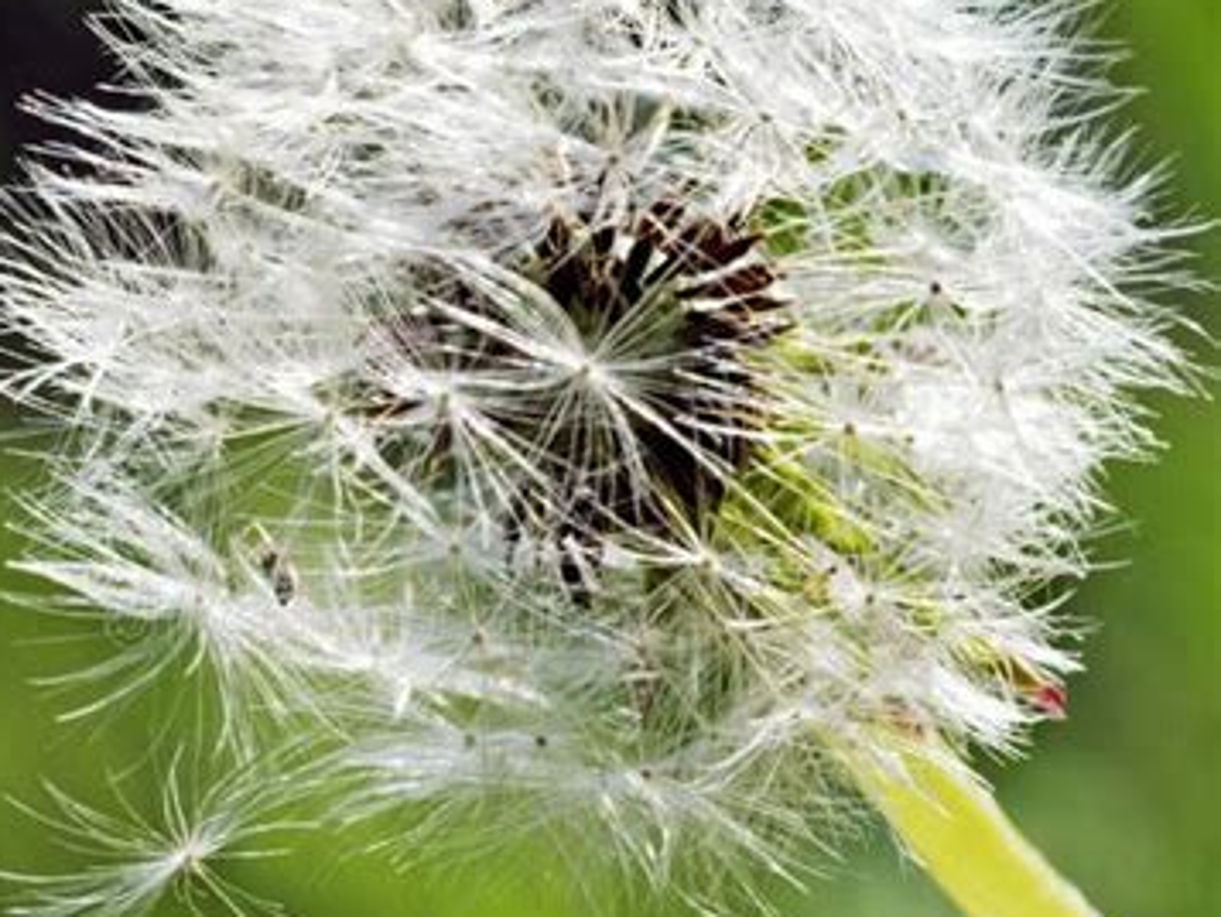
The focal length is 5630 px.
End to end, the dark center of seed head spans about 0.014 metres.
